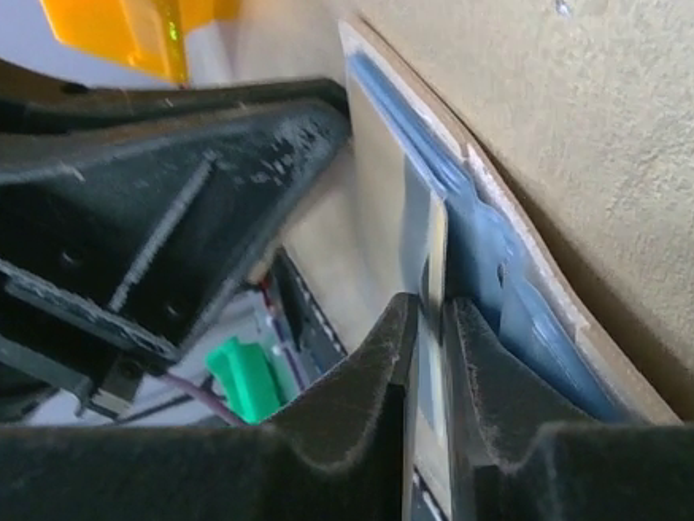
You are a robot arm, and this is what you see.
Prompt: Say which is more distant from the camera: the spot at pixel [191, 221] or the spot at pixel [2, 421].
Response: The spot at pixel [2, 421] is the more distant one.

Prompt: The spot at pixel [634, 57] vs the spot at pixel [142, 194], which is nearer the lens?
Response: The spot at pixel [634, 57] is in front.

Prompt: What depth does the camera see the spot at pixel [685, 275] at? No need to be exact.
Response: Roughly 8 centimeters from the viewpoint.

